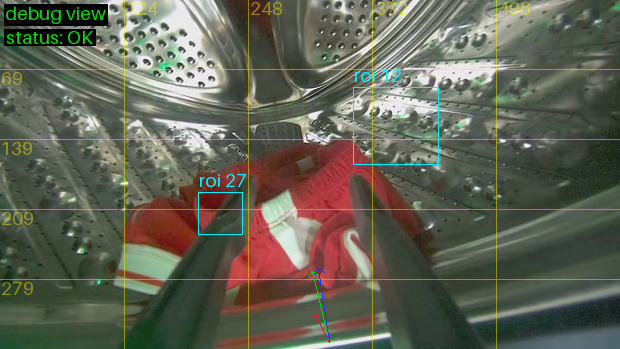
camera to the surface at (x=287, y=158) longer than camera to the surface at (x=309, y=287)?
Yes.
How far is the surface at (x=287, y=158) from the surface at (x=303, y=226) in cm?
5.2 cm.
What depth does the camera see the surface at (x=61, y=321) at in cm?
10.8 cm.
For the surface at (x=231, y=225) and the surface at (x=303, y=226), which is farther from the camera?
The surface at (x=303, y=226).
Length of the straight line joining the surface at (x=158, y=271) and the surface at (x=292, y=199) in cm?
8.5 cm.
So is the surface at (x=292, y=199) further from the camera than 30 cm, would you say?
No.
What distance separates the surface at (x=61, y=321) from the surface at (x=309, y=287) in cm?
12.7 cm.
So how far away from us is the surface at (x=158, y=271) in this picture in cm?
13.2 cm.
